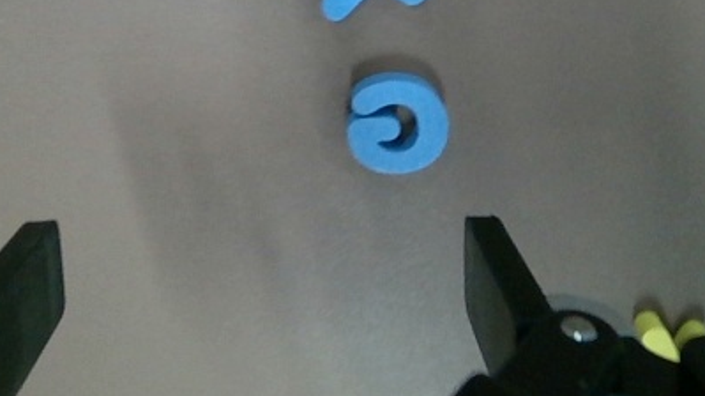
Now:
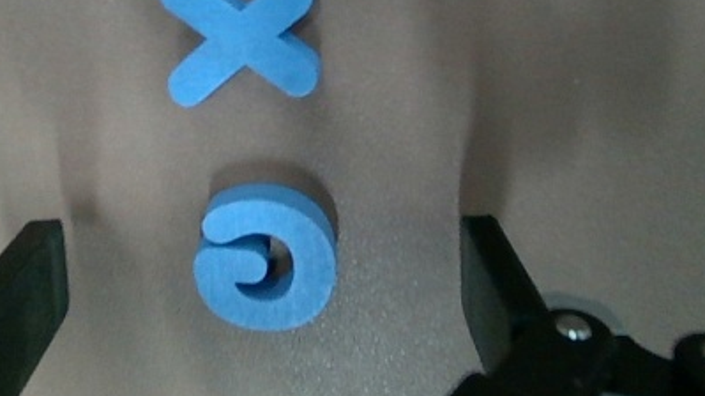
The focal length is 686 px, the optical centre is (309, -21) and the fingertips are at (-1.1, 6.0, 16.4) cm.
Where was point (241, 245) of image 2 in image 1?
[380, 114]
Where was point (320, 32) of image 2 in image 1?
out of view
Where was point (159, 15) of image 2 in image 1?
out of view
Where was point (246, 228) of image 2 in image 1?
[383, 102]
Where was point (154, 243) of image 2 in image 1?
[317, 121]
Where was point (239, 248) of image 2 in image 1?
[379, 116]
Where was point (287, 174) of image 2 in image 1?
[409, 61]
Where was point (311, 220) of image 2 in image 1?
[429, 91]
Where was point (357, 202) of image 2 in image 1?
[458, 78]
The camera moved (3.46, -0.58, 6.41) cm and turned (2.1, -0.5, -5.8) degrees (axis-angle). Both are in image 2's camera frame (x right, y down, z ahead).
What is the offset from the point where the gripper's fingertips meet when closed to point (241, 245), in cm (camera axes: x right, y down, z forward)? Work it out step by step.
Match in image 1: (380, 114)
Lens distortion: small
Without the rotation = (380, 114) rotated by (-2.1, 0.5, 5.8) degrees = (371, 147)
Parallax in x = 371 - 241 = 130 px
Pixels from centre = 371 - 309 = 62 px
Depth = (focal length × move right - pixels from centre × move ahead) / parallax = (686 × 3.46 - 62 × 6.41) / 130 = (2373.56 - 397.42) / 130 = 1976.14 / 130 = 15.2 cm
Right of the camera = (x - centre x) × depth / focal length = (241 - 309) × 15.2 / 686 = -1.5 cm
Down from the camera = (y - centre y) × depth / focal length = (245 - (-21)) × 15.2 / 686 = 5.9 cm
Offset = (right, down, depth) - fingertips = (-1.5, 5.9, 15.2) - (-1.1, 6.0, 16.4) = (-0.4, -0.1, -1.2) cm
Would the fingertips close on that exact spot? yes
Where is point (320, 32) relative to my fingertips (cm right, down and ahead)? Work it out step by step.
Match in image 1: out of view, so can't triangulate
Depth by eye ≈ 14.5 cm
Right of the camera = (x - centre x) × depth / focal length = (320 - 309) × 14.5 / 686 = 0.2 cm
Down from the camera = (y - centre y) × depth / focal length = (32 - (-21)) × 14.5 / 686 = 1.1 cm
Offset = (right, down, depth) - fingertips = (0.2, 1.1, 14.5) - (-1.1, 6.0, 16.4) = (1.3, -4.9, -1.9) cm
Would the fingertips close on that exact spot? no
